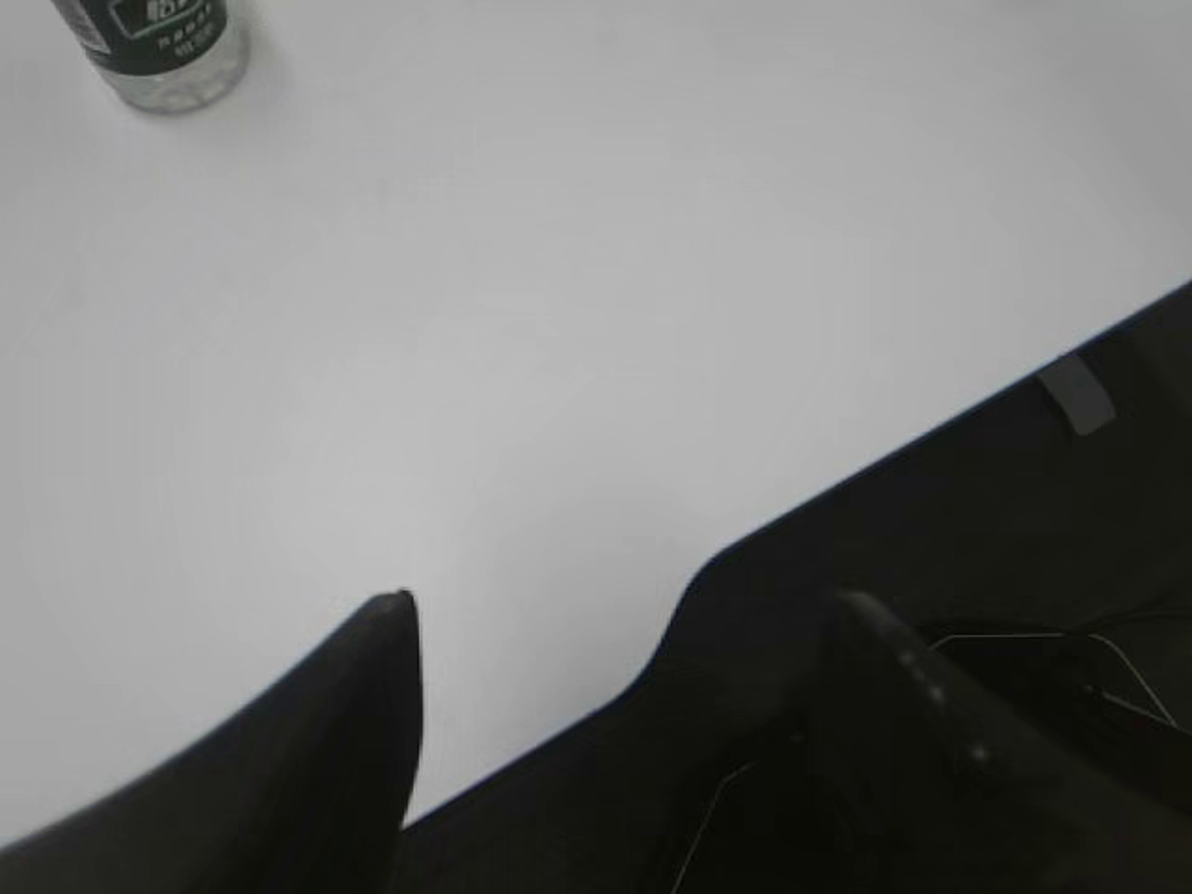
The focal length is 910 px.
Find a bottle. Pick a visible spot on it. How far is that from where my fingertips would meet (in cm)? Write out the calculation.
Where the fingertips would meet: at (616, 684), depth ≈ 12.0 cm
Bottle: at (172, 56), depth ≈ 35.7 cm
Ahead = object depth - fingertip depth = 35.7 - 12.0 = 23.7 cm
Right of the fingertips ≈ -16.6 cm
Down from the fingertips ≈ -17.3 cm
Straight-line distance = √(ahead² + right² + down²) = √(23.7² + (-16.6)² + (-17.3)²) = 33.7 cm
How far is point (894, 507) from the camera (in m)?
1.131
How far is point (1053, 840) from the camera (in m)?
0.067
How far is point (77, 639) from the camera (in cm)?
30.6
